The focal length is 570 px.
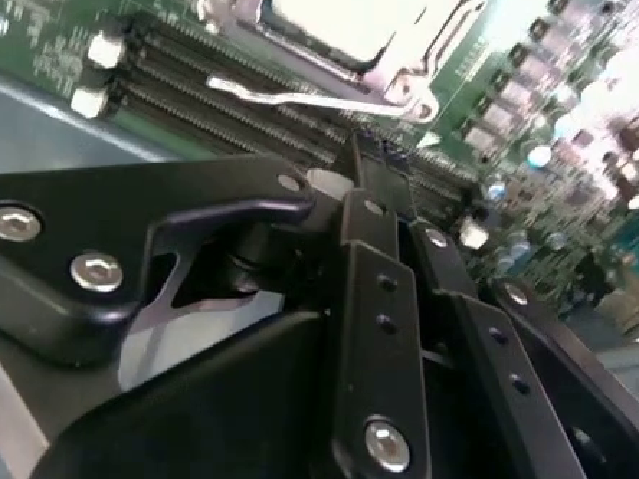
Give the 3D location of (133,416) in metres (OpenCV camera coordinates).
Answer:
(-0.020, 0.019, 0.062)

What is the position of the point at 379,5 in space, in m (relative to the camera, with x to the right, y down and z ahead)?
(0.019, -0.075, 0.177)

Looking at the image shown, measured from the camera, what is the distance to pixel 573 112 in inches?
7.95

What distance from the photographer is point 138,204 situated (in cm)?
8.7

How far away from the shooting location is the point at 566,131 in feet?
0.66

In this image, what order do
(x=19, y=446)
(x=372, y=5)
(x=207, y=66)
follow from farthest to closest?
(x=207, y=66)
(x=372, y=5)
(x=19, y=446)

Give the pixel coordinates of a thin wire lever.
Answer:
[301,95]

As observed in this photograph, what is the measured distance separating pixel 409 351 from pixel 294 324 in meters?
0.02

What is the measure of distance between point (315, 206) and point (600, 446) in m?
0.07

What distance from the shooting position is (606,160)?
0.702 feet

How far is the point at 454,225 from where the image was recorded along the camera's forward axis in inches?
8.82

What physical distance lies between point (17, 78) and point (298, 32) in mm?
105

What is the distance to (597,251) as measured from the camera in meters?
0.24

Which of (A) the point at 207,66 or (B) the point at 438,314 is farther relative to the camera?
(A) the point at 207,66

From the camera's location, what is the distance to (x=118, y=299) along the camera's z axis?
0.07 meters

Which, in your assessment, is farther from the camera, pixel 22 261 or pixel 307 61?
pixel 307 61

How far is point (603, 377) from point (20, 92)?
0.20 metres

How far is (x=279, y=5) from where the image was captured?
0.18 metres
